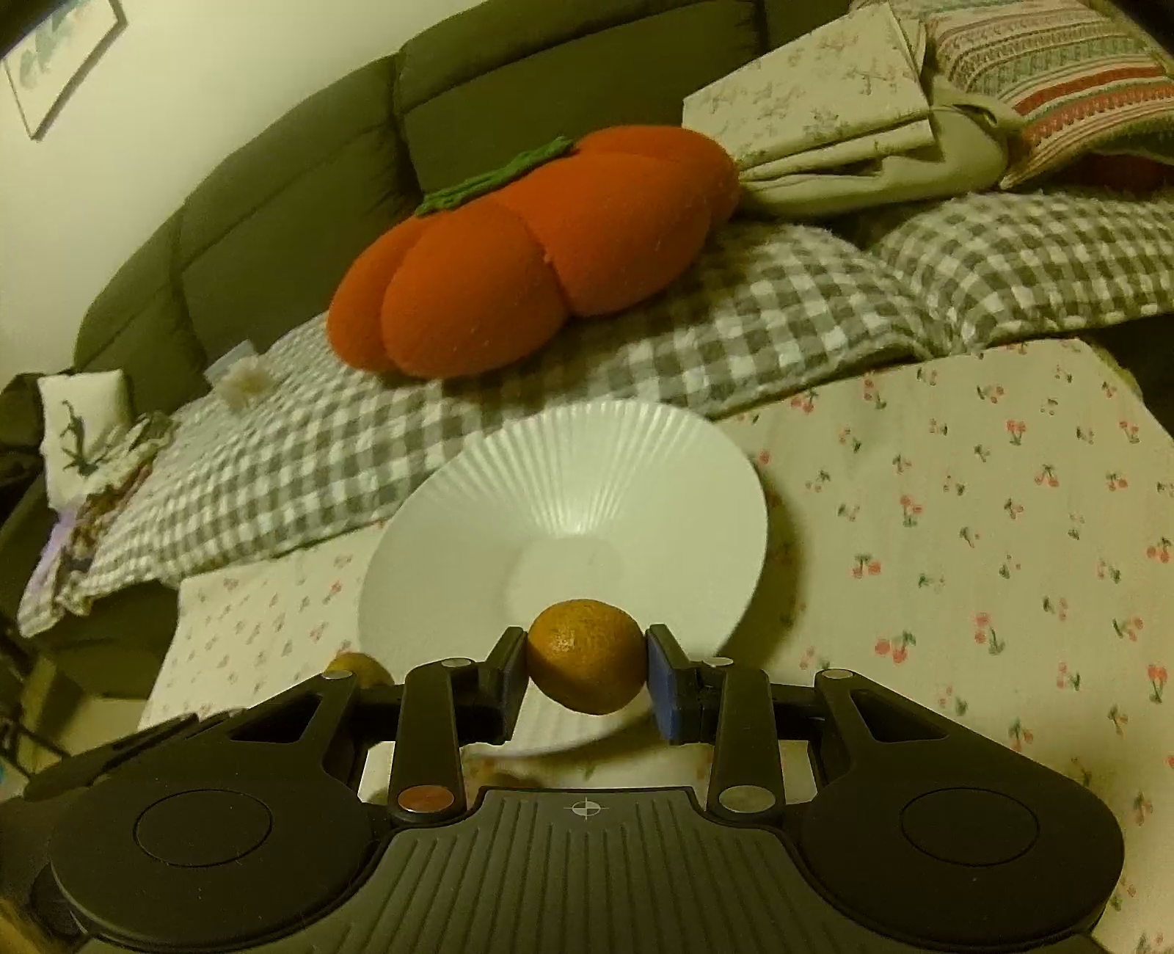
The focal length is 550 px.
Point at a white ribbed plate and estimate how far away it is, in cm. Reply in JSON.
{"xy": [629, 505], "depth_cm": 29.9}
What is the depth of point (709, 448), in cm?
27.3
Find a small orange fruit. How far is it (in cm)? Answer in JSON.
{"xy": [585, 647], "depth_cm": 12.7}
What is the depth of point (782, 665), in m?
0.216
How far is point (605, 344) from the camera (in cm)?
36.6
